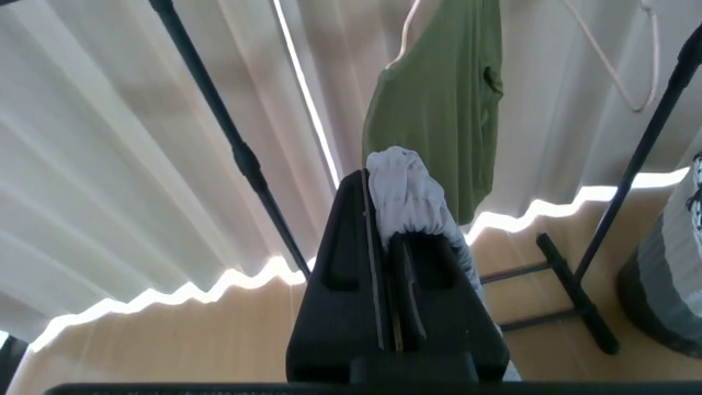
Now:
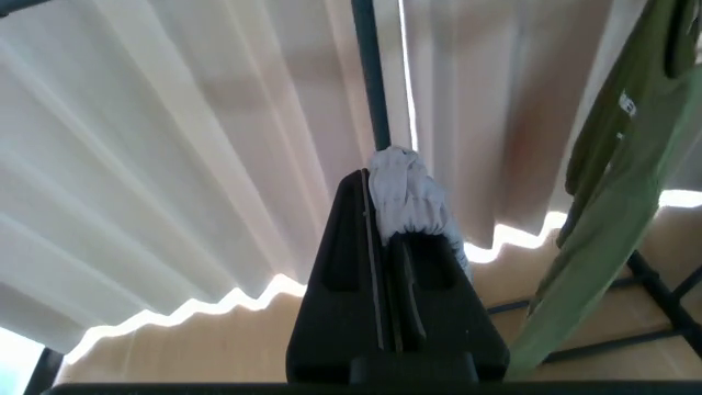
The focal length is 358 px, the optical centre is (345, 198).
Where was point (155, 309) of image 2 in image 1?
[115, 298]
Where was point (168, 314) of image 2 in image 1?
[127, 302]
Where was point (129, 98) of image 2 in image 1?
[63, 102]
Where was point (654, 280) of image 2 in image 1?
[562, 266]
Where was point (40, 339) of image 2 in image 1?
[4, 328]
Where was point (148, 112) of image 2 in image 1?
[81, 114]
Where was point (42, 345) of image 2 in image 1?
[6, 333]
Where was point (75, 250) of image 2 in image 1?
[30, 239]
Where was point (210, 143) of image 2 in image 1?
[139, 141]
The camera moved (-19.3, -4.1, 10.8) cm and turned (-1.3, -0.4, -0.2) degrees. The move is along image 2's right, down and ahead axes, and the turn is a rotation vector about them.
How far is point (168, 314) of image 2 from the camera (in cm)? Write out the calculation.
Match in image 1: (127, 302)
Lens distortion: small
Without the rotation = (127, 302) rotated by (1.3, 0.4, 0.2) degrees = (131, 292)
Disparity in x = 131 - 168 = -37 px
Pixels from centre = 131 - 345 = -214 px
Depth = (focal length · move right - pixels from centre · move ahead) / disparity = (358 · (-19.3) - (-214) · 10.8) / (-37) = (-6909.4 - (-2311.2)) / (-37) = -4598.2 / (-37) = 124.3 cm
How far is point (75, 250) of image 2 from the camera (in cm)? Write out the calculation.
Match in image 1: (30, 239)
Lens distortion: small
Without the rotation = (30, 239) rotated by (1.3, 0.4, 0.2) degrees = (35, 229)
Disparity in x = 35 - 75 = -40 px
Pixels from centre = 35 - 345 = -310 px
Depth = (focal length · move right - pixels from centre · move ahead) / disparity = (358 · (-19.3) - (-310) · 10.8) / (-40) = (-6909.4 - (-3348)) / (-40) = -3561.4 / (-40) = 89.0 cm
